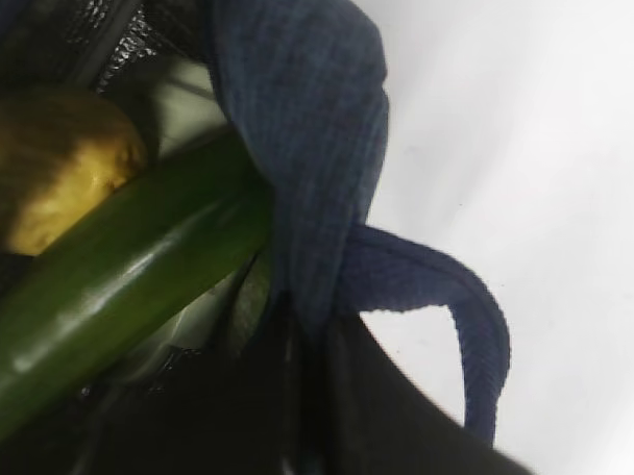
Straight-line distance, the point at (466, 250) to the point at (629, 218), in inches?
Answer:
5 inches
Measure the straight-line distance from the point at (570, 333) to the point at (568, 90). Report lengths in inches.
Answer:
7 inches
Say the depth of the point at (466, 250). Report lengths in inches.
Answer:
13 inches
